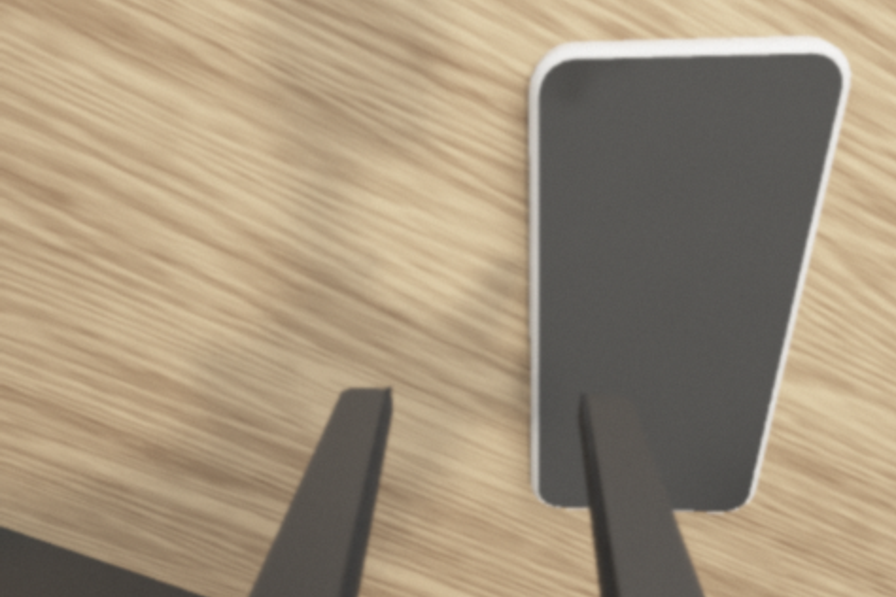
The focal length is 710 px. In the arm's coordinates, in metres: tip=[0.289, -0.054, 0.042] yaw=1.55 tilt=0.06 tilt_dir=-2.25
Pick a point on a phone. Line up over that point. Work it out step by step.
Phone: at (673, 246)
Where the gripper would land: (510, 175)
Offset right in the image ≈ 0.042 m
Offset up in the image ≈ -0.013 m
Image right, in the arm's axes = (cos(yaw), sin(yaw)) = (cos(1.55), sin(1.55)) = (0.021, 1.000)
Image up, in the arm's axes = (-sin(yaw), cos(yaw)) = (-1.000, 0.021)
Move = offset right × image right + offset up × image up = 0.042 × (0.021, 1.000) + (-0.013) × (-1.000, 0.021) = (0.014, 0.042) m
Target = tip + move = (0.289, -0.054) + (0.014, 0.042) = (0.303, -0.012) m
Length of the move = √(0.014² + 0.042²) = 0.044 m
Already lined up (within 0.02 m)? 0.044 ≥ 0.02, so no
